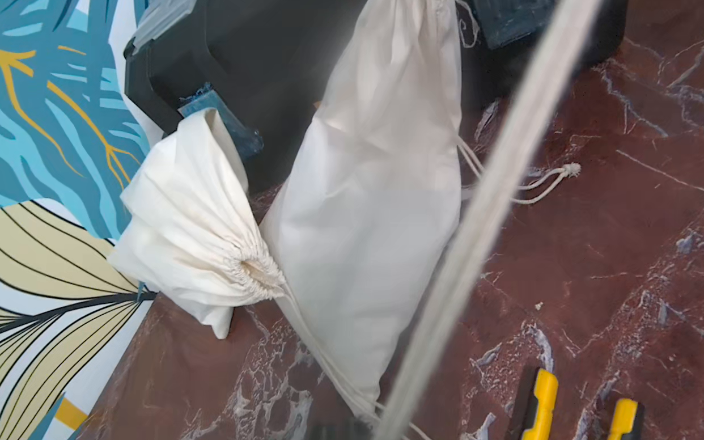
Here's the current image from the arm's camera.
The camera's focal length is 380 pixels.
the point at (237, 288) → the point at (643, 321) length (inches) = 10.2
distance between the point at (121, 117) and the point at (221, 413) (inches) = 12.8
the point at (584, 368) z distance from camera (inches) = 9.1
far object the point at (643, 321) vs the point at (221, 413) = point at (221, 413)
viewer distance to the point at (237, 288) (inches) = 11.1
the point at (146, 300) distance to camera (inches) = 18.7
